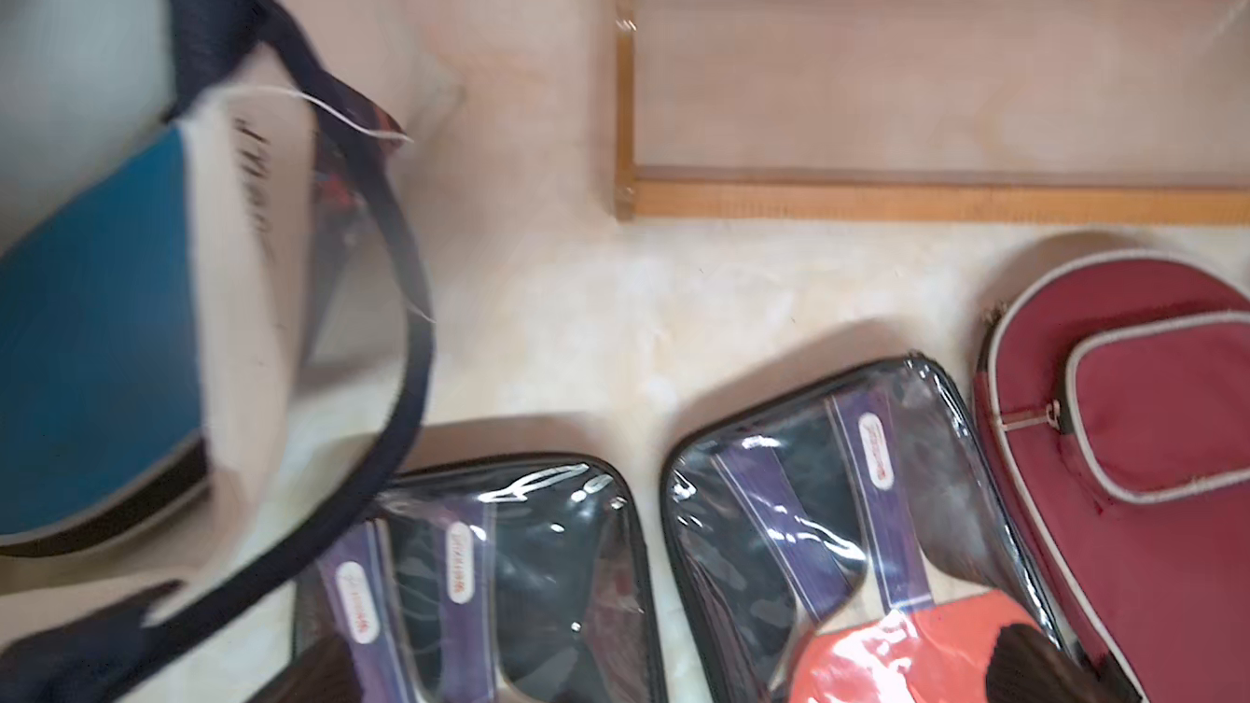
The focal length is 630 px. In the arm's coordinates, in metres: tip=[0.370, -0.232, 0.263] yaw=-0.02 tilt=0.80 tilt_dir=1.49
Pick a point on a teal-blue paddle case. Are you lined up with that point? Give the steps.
Teal-blue paddle case: at (61, 357)
Going straight down, the gripper lands at: (638, 572)
Offset right in the image ≈ -0.272 m
Offset up in the image ≈ 0.093 m
Image right, in the arm's axes = (cos(yaw), sin(yaw)) = (cos(-0.02), sin(-0.02)) = (1.000, -0.020)
Image up, in the arm's axes = (-sin(yaw), cos(yaw)) = (0.020, 1.000)
Move = offset right * image right + offset up * image up = -0.272 * (1.000, -0.020) + 0.093 * (0.020, 1.000) = (-0.270, 0.098) m
Goal = tip + move = (0.370, -0.232) + (-0.270, 0.098) = (0.100, -0.134) m
Length of the move = sqrt((-0.270)^2 + 0.098^2) = 0.287 m
Lined up (within 0.02 m)? 0.287 >= 0.02, so no
